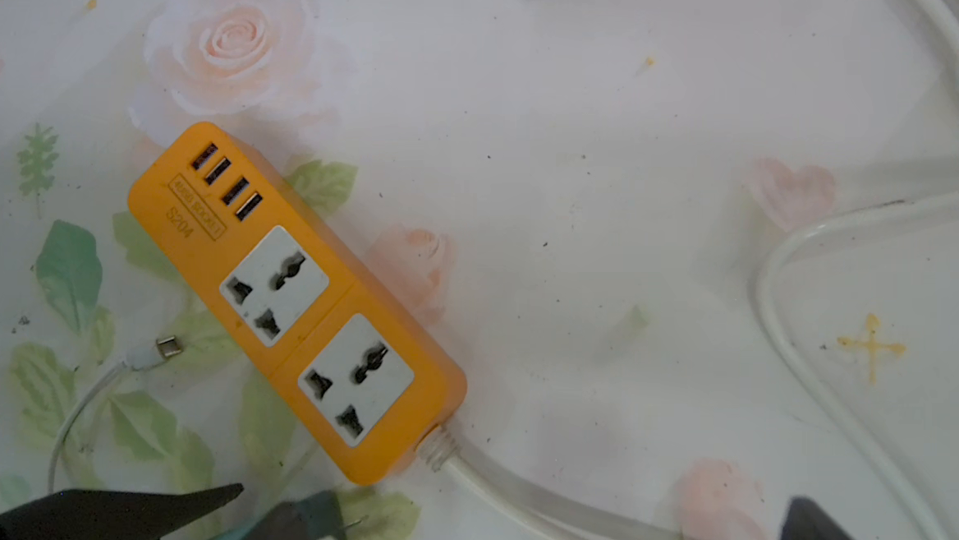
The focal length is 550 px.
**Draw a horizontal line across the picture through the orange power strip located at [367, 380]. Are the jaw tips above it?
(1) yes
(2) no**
2

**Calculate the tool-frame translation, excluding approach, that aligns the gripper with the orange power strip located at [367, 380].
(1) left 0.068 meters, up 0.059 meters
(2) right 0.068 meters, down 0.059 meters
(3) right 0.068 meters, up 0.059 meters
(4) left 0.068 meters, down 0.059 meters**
4

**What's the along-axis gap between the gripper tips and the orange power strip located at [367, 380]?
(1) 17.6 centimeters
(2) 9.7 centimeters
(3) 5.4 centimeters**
2

